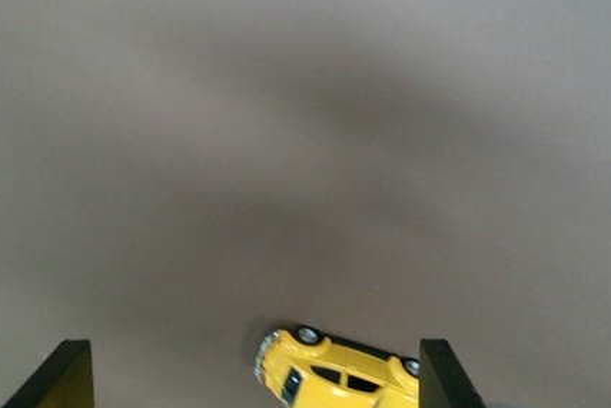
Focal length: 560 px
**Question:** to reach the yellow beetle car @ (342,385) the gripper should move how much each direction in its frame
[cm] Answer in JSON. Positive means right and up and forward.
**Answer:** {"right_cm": 3.9, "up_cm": -9.2, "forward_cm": 14.7}

